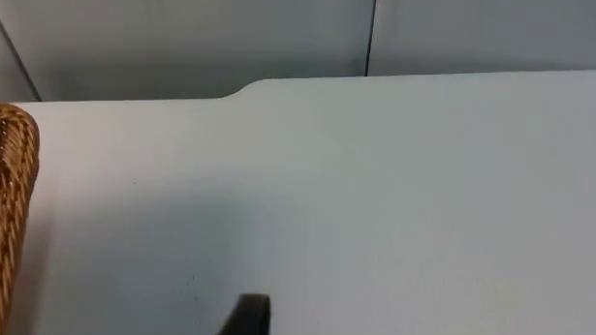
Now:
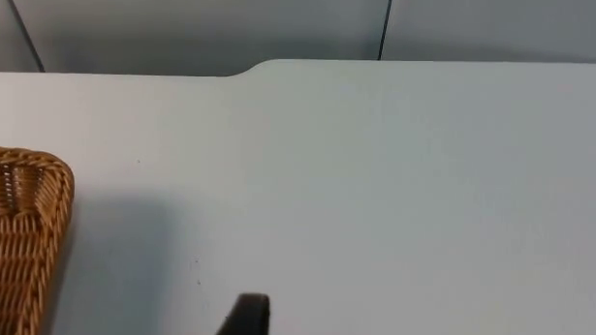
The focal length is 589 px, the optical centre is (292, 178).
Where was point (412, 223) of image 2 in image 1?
[402, 233]
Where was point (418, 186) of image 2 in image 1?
[406, 197]
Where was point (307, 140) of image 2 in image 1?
[298, 157]
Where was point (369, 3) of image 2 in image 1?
[353, 22]
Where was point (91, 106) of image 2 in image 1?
[87, 133]
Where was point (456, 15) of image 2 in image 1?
[438, 30]
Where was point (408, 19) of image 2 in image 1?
[391, 36]
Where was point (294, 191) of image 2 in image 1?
[286, 207]
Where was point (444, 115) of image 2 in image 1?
[430, 127]
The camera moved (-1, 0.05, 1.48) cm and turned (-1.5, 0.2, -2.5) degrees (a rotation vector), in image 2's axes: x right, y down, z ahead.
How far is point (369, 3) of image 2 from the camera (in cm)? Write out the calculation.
Match in image 1: (353, 22)
Lens distortion: small
With the camera's turn undone = (353, 22) rotated by (1.5, -0.2, 2.5) degrees = (358, 8)
Parallax in x = 358 - 369 = -11 px
Pixels from centre = 358 - 292 = 66 px
Depth = (focal length * move right - pixels from centre * move ahead) / parallax = (589 * (-1) - 66 * 1.48) / (-11) = (-589 - 97.68) / (-11) = -686.68 / (-11) = 62.4 cm
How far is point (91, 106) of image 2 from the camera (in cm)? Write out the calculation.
Match in image 1: (87, 133)
Lens distortion: small
With the camera's turn undone = (87, 133) rotated by (1.5, -0.2, 2.5) degrees = (87, 108)
Parallax in x = 87 - 91 = -4 px, too small to triangulate
Estimated depth: about 58.3 cm
